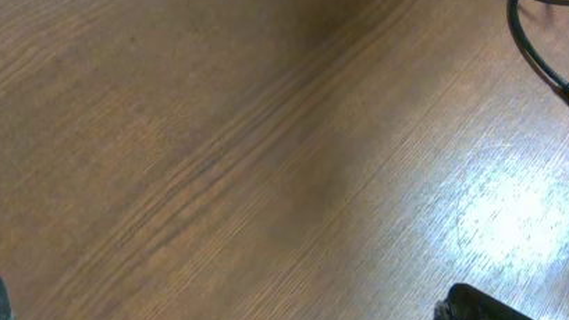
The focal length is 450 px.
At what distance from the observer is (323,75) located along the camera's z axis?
1.219ft

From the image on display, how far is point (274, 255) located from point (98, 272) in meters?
0.117

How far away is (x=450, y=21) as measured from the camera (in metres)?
0.425

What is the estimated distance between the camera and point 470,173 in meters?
0.375

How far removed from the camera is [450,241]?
0.351 metres

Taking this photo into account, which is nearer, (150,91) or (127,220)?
(127,220)

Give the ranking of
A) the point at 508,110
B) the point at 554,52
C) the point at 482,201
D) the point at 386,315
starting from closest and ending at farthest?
the point at 386,315, the point at 482,201, the point at 508,110, the point at 554,52

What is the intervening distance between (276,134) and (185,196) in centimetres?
8.4

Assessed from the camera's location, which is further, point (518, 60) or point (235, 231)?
point (518, 60)

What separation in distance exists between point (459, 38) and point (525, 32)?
7.0cm

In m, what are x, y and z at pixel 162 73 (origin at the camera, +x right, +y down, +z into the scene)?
(-0.094, -0.067, 0.338)

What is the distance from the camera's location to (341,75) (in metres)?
0.376

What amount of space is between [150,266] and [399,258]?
175 millimetres

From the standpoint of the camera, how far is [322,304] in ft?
1.021

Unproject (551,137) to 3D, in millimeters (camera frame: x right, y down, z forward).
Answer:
(225, -20, 407)

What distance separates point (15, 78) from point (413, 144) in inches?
12.11

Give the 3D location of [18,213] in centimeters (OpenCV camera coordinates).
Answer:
(-17.5, 3.6, 28.0)

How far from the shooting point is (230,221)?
1.029 ft

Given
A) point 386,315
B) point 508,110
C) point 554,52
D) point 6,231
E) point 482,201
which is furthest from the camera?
point 554,52

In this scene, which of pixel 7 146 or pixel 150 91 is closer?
pixel 7 146

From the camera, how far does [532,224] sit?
0.373 metres

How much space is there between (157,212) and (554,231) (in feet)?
1.000

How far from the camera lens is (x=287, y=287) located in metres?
0.309
